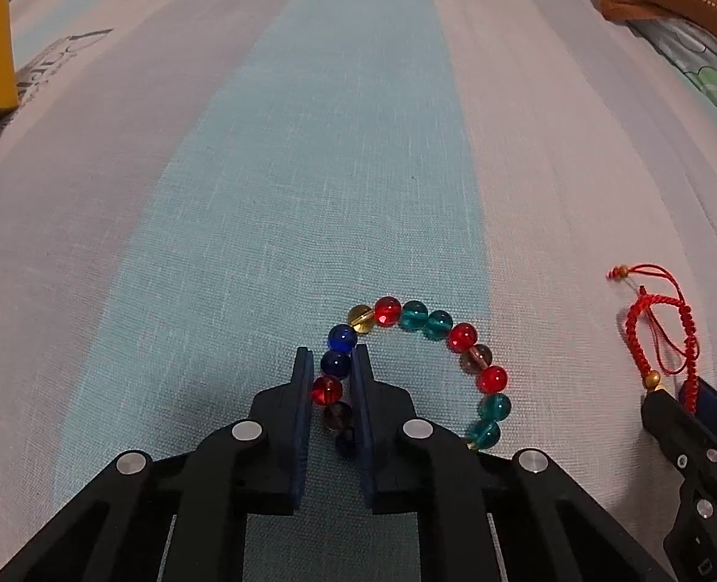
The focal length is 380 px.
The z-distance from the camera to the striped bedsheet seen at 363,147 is 0.170 meters.
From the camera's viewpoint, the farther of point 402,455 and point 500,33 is point 500,33.
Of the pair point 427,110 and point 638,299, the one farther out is point 427,110.
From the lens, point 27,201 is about 0.139 meters away.
